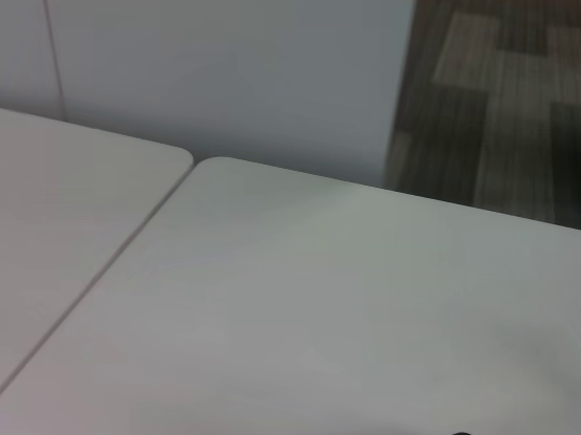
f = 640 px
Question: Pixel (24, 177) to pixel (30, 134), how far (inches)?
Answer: Approx. 3.5 inches.

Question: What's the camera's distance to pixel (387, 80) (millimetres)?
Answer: Approx. 642 millimetres.

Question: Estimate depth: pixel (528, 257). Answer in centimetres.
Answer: Approx. 59.7 centimetres.

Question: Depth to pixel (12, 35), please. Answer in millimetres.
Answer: Approx. 734 millimetres.

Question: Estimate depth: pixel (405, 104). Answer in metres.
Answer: Approx. 2.378 metres.

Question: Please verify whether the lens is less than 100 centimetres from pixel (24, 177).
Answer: Yes.

